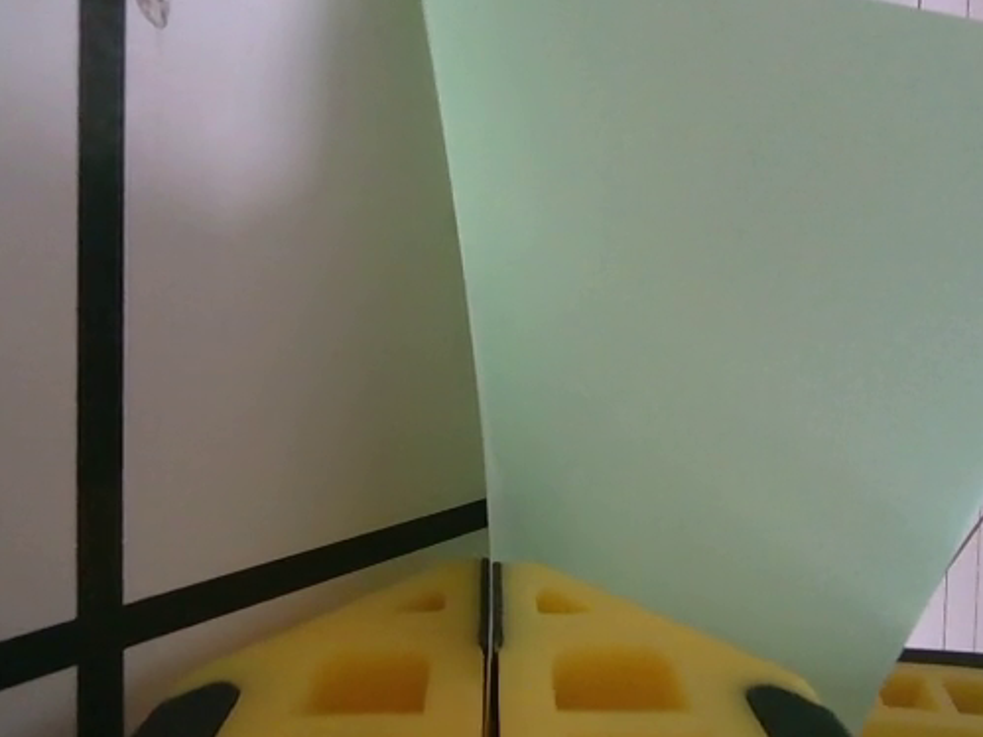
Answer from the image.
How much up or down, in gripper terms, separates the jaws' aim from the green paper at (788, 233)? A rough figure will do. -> Up 4 centimetres.
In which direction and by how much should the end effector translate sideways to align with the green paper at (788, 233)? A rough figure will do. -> Right 3 centimetres.
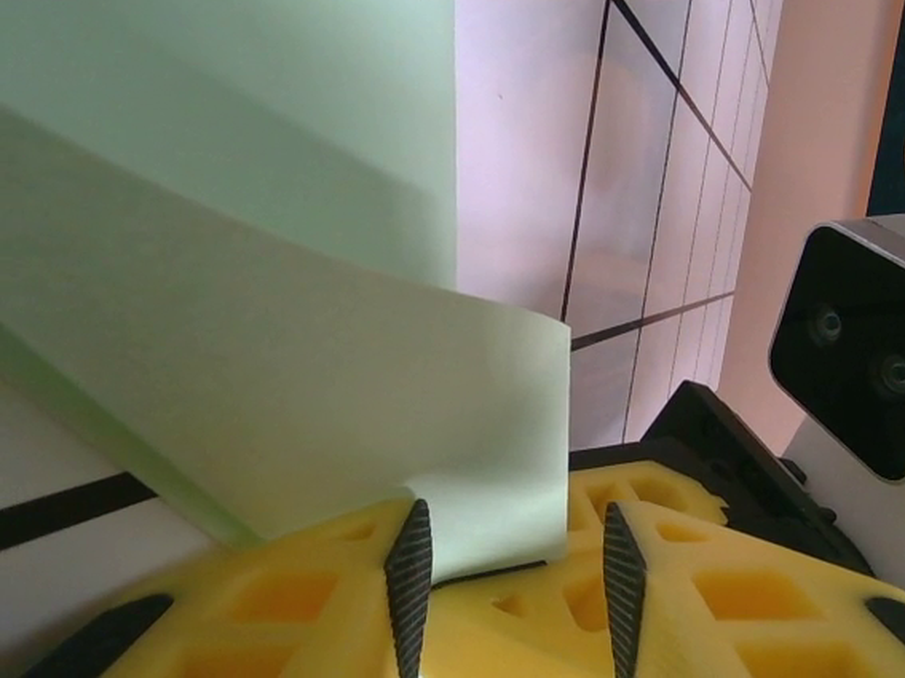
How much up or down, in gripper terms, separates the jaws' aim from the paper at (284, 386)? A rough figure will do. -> Up 3 centimetres.
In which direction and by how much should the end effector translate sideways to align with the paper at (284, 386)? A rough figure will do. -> Left 3 centimetres.
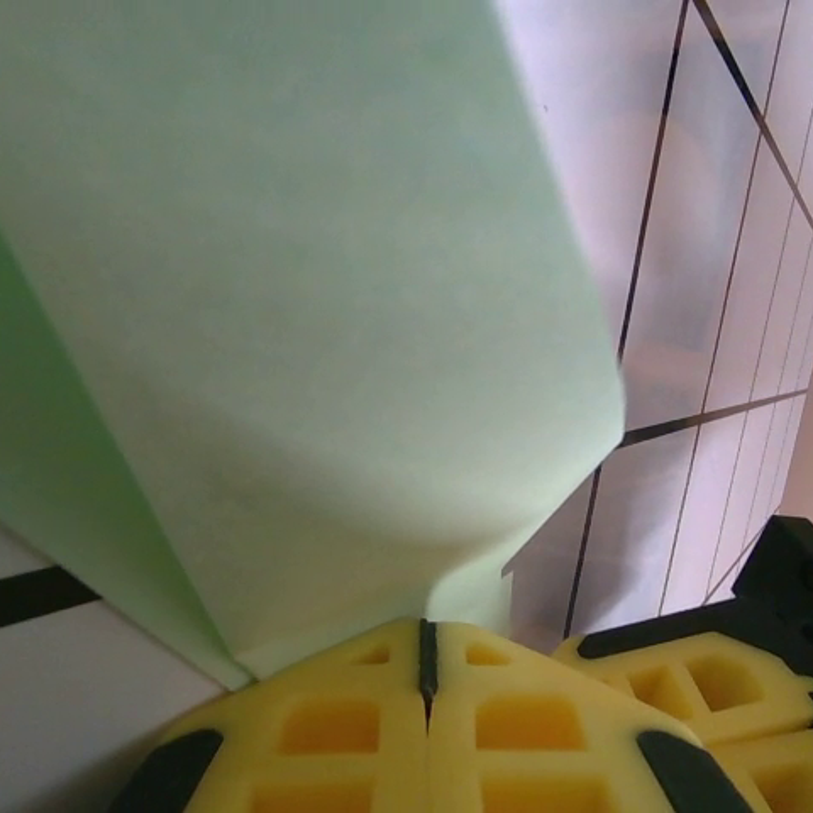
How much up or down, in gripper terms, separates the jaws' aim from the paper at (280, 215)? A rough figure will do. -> Up 6 centimetres.
